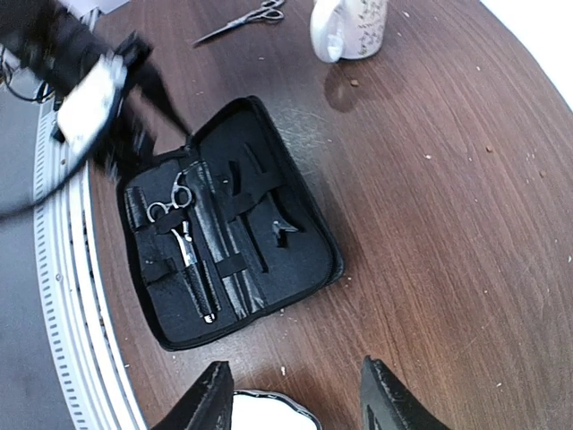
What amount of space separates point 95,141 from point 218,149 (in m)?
0.191

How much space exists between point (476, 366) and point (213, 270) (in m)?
0.294

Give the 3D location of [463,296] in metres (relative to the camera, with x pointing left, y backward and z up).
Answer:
(-0.176, -0.268, -0.085)

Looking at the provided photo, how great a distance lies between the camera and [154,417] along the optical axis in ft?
0.883

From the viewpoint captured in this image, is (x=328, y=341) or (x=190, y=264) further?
(x=190, y=264)

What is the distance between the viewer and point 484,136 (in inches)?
12.22

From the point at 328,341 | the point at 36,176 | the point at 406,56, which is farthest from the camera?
the point at 36,176

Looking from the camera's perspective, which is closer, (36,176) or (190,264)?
(190,264)

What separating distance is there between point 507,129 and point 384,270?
247 mm

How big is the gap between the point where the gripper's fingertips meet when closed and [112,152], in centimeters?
14.6

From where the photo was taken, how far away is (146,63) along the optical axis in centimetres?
18.8

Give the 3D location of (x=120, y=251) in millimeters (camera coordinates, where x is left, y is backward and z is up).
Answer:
(206, -326, -46)

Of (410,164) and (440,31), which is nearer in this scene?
(410,164)

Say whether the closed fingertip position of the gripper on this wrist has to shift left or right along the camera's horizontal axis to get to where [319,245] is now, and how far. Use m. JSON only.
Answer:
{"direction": "right", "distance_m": 0.023}

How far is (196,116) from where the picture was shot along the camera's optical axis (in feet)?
1.189

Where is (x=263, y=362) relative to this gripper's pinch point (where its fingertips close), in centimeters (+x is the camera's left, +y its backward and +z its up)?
(2.9, -18.4, -9.3)

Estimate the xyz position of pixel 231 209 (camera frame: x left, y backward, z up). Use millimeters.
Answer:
(60, -302, 4)

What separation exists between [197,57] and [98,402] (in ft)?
1.616

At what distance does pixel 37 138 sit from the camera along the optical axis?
1.331 feet

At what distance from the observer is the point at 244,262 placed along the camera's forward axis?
294 mm

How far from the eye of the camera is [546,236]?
269mm

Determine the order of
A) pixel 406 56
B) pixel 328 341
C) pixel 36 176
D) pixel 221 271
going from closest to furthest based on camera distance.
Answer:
pixel 328 341 < pixel 221 271 < pixel 406 56 < pixel 36 176

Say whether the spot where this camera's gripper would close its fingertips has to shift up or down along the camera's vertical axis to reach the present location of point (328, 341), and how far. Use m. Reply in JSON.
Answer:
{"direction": "down", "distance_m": 0.070}

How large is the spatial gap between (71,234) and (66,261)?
3.8 centimetres

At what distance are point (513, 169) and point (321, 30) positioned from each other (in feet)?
0.896

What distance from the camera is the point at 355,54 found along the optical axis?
343 mm

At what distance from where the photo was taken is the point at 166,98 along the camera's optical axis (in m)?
0.210
